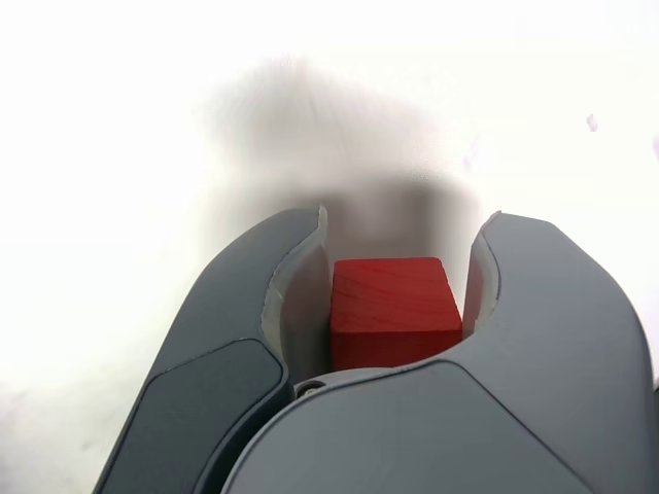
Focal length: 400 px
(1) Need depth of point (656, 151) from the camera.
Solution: I'd say 19.8 cm.
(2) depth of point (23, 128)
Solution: I'd say 15.9 cm.
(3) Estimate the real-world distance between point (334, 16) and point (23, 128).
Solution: 13.1 cm
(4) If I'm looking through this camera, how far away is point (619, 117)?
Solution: Roughly 18.7 cm from the viewpoint.
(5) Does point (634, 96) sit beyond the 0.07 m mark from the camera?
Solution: yep
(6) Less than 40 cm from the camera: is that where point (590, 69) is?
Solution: yep
